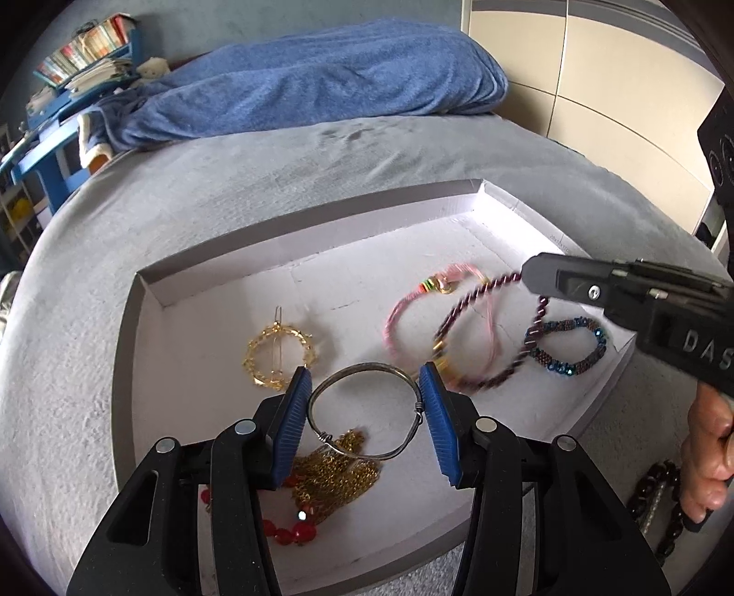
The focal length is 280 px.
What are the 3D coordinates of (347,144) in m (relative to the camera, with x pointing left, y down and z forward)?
(0.032, -0.255, 0.403)

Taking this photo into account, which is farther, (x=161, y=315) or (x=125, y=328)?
(x=161, y=315)

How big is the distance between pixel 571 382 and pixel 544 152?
63.1 cm

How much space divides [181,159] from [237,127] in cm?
24.0

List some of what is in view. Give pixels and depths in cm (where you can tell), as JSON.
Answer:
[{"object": "bed", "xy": [275, 174], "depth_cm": 32.2}, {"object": "blue blanket", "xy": [312, 96], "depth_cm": 61.0}, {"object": "silver wire bangle", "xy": [365, 408]}, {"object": "round gold hair clip", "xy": [275, 355], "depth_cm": 14.3}, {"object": "blue beaded bracelet", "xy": [569, 346]}, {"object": "black bead bracelet", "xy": [654, 504]}]

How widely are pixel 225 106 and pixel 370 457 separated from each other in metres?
0.849

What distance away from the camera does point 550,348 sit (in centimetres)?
14.6

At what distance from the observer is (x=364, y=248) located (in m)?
0.204

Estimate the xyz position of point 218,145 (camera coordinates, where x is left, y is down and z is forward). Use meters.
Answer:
(0.327, -0.346, 0.487)

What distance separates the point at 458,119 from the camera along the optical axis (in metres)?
0.663

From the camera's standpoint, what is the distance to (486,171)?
1.186 ft

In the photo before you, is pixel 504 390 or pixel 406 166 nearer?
pixel 504 390

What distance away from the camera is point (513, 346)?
0.148 m

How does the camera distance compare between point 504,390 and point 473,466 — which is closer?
point 473,466

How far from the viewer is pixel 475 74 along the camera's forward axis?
612 mm

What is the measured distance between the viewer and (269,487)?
64 millimetres

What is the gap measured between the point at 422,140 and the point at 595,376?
47.1 centimetres

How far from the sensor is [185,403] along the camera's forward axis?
4.73 inches
